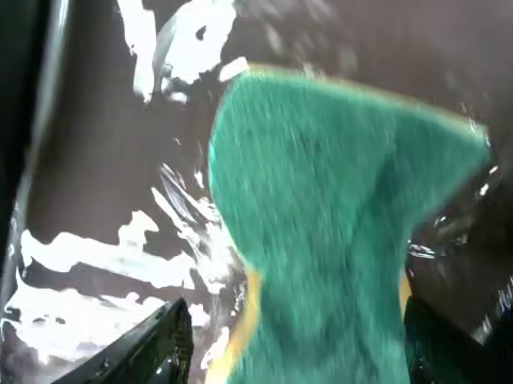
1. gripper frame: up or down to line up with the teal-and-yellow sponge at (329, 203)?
Move the gripper up.
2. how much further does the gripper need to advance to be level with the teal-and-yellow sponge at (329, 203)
Around 0.9 cm forward.
